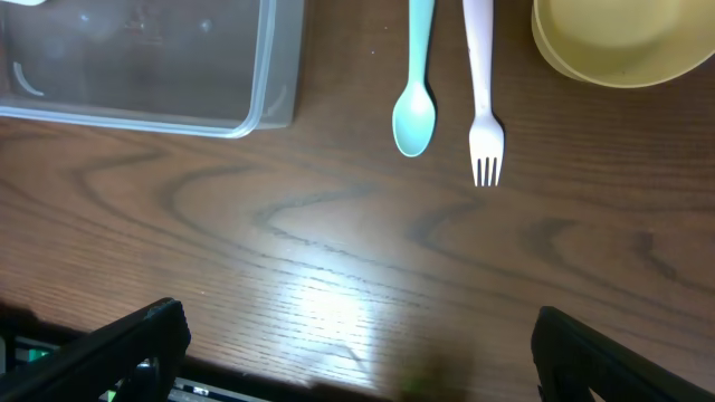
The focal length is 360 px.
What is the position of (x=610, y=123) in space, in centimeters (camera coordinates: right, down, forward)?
(19.3, -5.7, 27.1)

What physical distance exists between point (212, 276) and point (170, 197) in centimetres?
8.5

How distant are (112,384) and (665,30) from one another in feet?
1.174

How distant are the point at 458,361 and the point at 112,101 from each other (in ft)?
1.290

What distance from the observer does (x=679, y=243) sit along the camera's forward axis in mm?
275

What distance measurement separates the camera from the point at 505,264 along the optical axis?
298 millimetres

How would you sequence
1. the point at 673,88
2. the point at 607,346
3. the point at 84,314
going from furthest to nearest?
the point at 84,314
the point at 673,88
the point at 607,346

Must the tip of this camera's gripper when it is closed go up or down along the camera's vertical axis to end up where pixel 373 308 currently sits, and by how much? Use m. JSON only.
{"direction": "down", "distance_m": 0.062}

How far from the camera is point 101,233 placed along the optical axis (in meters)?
0.357

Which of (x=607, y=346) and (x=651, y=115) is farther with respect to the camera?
(x=651, y=115)

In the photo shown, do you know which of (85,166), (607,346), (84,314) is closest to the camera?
(607,346)

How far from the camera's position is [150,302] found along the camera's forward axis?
14.14 inches

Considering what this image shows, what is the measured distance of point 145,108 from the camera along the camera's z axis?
328 mm

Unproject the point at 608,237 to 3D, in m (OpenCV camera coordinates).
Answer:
(0.200, 0.030, 0.283)

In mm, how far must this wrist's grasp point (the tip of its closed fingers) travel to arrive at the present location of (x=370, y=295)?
232

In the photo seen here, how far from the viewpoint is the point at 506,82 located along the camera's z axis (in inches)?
10.95

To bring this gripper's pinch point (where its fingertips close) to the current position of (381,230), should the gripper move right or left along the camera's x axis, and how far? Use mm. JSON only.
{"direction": "right", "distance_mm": 24}

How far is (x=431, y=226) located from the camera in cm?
30.4

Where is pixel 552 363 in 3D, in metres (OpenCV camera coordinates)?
(0.047, 0.039, 0.085)

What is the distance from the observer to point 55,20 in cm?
33.0

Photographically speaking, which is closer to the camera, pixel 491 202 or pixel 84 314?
pixel 491 202

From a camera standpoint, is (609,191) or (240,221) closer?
(609,191)

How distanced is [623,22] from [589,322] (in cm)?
23.1

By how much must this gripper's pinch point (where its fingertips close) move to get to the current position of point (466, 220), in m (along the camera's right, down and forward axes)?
(0.093, -0.018, 0.204)

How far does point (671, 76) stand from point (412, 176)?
0.176 meters

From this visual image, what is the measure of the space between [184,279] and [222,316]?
5.1cm

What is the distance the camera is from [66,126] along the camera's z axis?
34.6 cm
